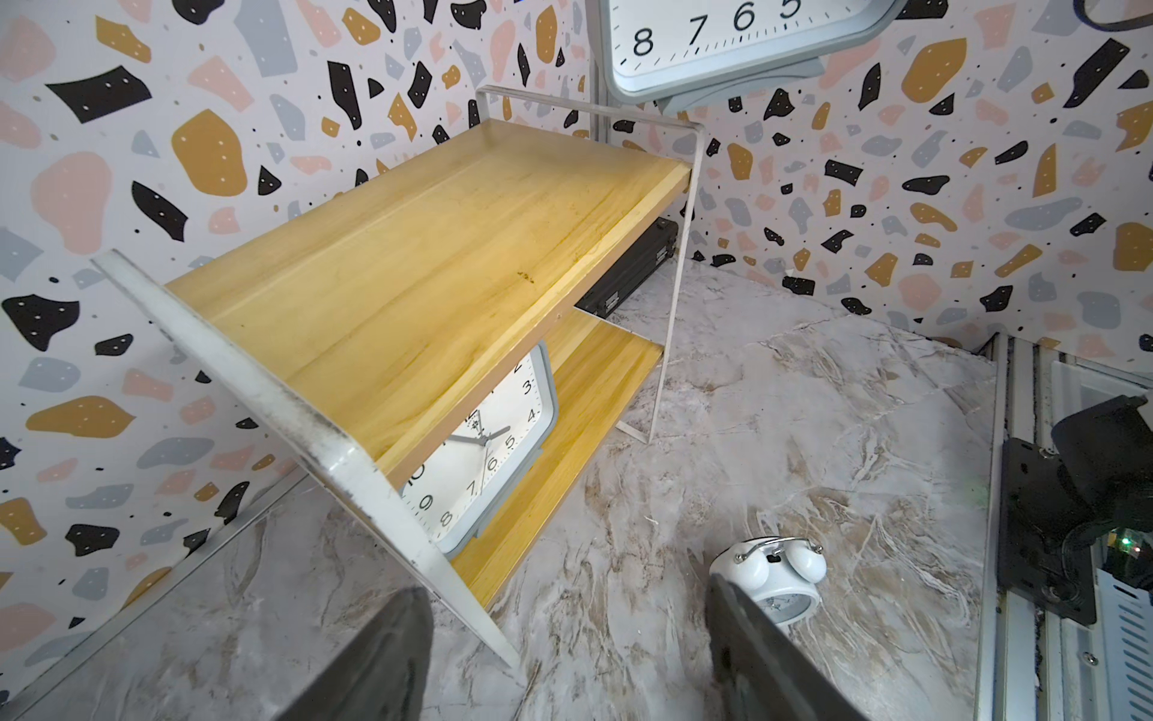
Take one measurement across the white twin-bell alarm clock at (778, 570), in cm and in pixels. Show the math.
True span: about 8.4 cm
Opposite edges: (742, 542), (819, 601)
Span in the image = sqrt((819 - 742)^2 + (601 - 542)^2) = 97 px
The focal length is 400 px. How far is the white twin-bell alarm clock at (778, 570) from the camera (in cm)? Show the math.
Distance = focal length * true span / span in the image = 400 * 8.4 / 97 = 34.6 cm
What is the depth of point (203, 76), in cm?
34.5
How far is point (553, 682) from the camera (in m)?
0.375
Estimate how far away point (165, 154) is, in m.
0.343
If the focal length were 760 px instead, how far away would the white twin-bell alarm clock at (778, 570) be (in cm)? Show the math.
Distance = focal length * true span / span in the image = 760 * 8.4 / 97 = 65.8 cm
